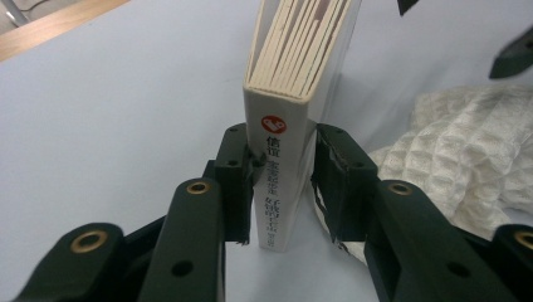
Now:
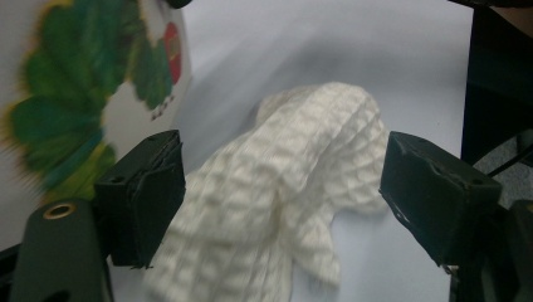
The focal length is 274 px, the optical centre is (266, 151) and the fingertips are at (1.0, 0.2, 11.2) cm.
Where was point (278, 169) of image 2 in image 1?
[486, 152]
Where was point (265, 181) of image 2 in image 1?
[467, 163]
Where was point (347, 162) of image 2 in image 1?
[529, 159]
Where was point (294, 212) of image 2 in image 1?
[491, 193]
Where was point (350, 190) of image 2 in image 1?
[527, 186]
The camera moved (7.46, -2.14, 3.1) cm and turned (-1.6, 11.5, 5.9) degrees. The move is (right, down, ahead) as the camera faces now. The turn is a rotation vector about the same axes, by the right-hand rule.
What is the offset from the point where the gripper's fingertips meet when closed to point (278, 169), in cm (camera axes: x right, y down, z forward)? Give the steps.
Same point in image 1: (486, 152)
Lens distortion: small
Corrected for the turn = (486, 152) rotated by (1.6, -11.5, -5.9) degrees = (406, 127)
Parallax in x = 406 - 278 = 128 px
Pixels from centre = 406 - 266 = 140 px
Depth = (focal length · move right - pixels from centre · move ahead) / parallax = (274 · 7.46 - 140 · 3.1) / 128 = (2044.04 - 434) / 128 = 1610.04 / 128 = 12.6 cm
Right of the camera = (x - centre x) · depth / focal length = (278 - 266) · 12.6 / 274 = 0.6 cm
Down from the camera = (y - centre y) · depth / focal length = (169 - 151) · 12.6 / 274 = 0.8 cm
Offset = (right, down, depth) - fingertips = (0.6, 0.8, 12.6) - (1.0, 0.2, 11.2) = (-0.4, 0.6, 1.4) cm
Between the fingers? maybe
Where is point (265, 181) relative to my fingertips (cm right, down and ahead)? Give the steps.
Same point in image 1: (467, 163)
Lens distortion: small
Corrected for the turn = (467, 163) rotated by (1.6, -11.5, -5.9) degrees = (392, 139)
Parallax in x = 392 - 265 = 127 px
Pixels from centre = 392 - 266 = 126 px
Depth = (focal length · move right - pixels from centre · move ahead) / parallax = (274 · 7.46 - 126 · 3.1) / 127 = (2044.04 - 390.6) / 127 = 1653.44 / 127 = 13.0 cm
Right of the camera = (x - centre x) · depth / focal length = (265 - 266) · 13.0 / 274 = 0.0 cm
Down from the camera = (y - centre y) · depth / focal length = (181 - 151) · 13.0 / 274 = 1.4 cm
Offset = (right, down, depth) - fingertips = (0.0, 1.4, 13.0) - (1.0, 0.2, 11.2) = (-1.0, 1.2, 1.8) cm
Between the fingers? maybe
